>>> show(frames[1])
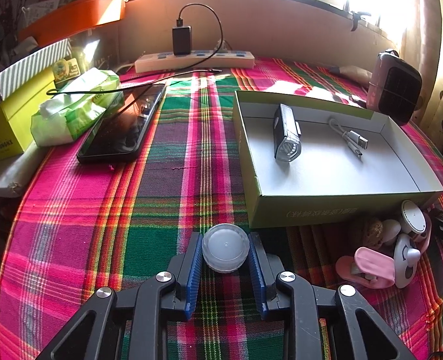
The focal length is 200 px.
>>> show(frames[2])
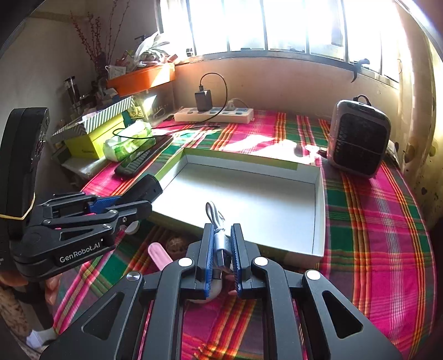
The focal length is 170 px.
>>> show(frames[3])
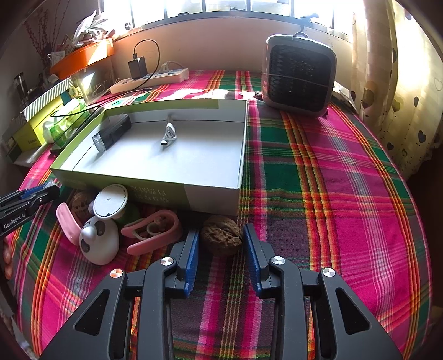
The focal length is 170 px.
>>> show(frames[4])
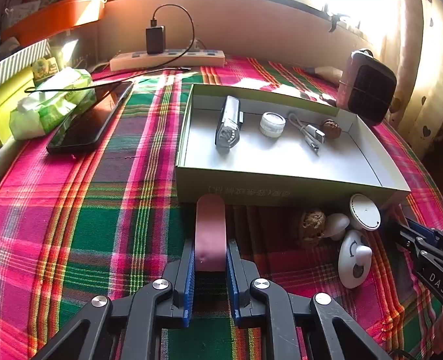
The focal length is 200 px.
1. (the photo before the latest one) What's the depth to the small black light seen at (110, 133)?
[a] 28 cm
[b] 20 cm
[b] 20 cm
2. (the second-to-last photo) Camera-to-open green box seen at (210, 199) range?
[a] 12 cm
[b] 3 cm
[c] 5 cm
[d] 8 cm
[a] 12 cm
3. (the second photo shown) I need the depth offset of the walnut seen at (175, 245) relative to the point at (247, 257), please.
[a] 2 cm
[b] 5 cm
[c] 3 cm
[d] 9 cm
[d] 9 cm
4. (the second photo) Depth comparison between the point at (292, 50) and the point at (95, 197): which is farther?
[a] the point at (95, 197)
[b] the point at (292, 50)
[b] the point at (292, 50)
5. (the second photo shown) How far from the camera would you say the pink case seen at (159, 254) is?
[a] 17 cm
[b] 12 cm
[a] 17 cm
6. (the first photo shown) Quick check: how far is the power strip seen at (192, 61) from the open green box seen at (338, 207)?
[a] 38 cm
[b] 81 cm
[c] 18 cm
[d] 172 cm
[a] 38 cm
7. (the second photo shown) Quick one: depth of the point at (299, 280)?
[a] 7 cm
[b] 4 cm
[a] 7 cm
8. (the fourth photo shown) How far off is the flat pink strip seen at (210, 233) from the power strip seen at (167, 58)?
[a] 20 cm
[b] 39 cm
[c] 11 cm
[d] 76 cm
[b] 39 cm
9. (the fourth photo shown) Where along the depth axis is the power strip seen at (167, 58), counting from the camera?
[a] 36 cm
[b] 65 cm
[a] 36 cm
